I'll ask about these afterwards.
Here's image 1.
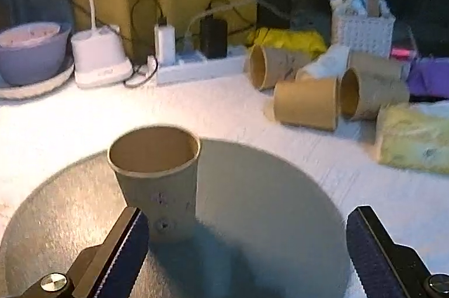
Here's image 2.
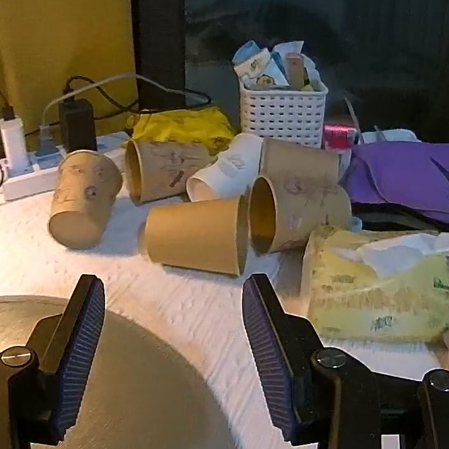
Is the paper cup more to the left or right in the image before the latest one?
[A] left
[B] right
A

